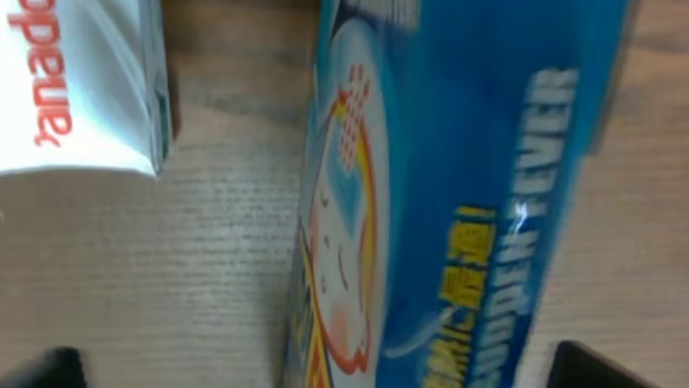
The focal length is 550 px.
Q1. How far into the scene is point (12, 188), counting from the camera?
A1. 168 millimetres

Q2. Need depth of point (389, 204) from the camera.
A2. 73 millimetres

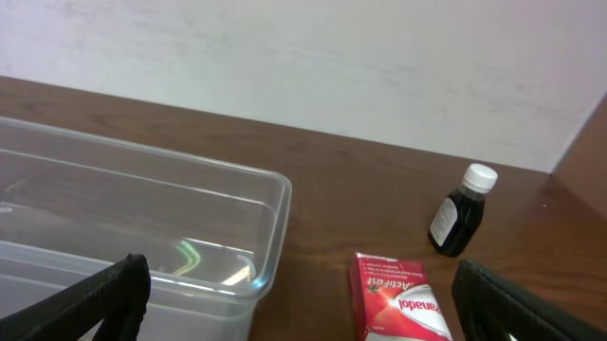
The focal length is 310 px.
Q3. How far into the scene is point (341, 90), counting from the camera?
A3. 573 millimetres

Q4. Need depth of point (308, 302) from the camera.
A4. 281 millimetres

